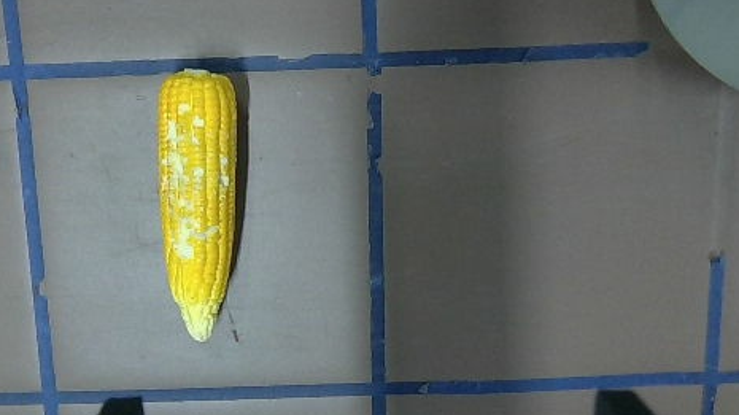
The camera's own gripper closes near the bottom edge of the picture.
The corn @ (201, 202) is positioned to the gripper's left.
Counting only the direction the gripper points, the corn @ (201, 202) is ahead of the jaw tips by 30.1 centimetres.
